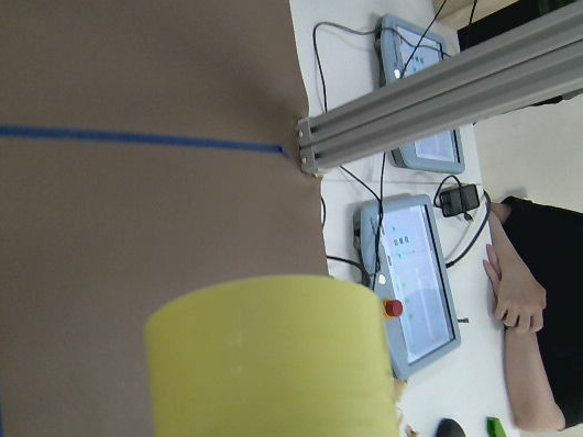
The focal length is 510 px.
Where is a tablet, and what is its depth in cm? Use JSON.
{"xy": [409, 275], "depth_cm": 88.7}
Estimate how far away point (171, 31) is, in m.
0.53
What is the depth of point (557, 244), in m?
1.14
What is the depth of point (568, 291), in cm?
110.4
